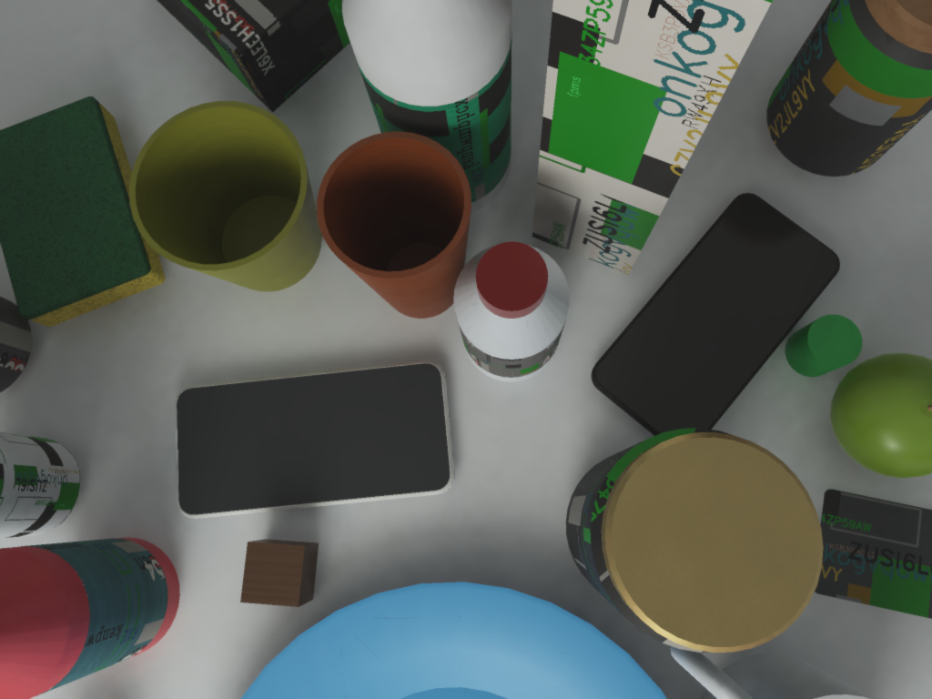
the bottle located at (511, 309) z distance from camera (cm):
31.7
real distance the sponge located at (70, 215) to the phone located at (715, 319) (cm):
36.1
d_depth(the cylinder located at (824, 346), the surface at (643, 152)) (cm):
9.1
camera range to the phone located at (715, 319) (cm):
41.8
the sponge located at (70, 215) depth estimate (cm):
43.2
